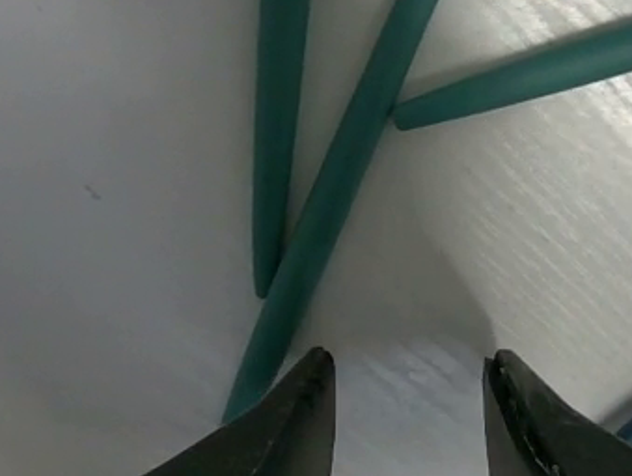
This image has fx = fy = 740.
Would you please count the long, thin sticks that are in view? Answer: There are three sticks in view.
distance camera the point at <230, 267>
(Unit: centimeters) Number only. Answer: 15.1
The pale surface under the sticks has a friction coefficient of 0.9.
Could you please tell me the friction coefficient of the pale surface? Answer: The friction coefficient of the pale surface is 0.9.
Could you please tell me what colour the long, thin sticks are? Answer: The sticks are dark teal green.
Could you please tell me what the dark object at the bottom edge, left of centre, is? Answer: A gripper finger
What's the z-distance of the teal handle located at <373, 114> from the camera, in centimeters? Number only. Answer: 13.5
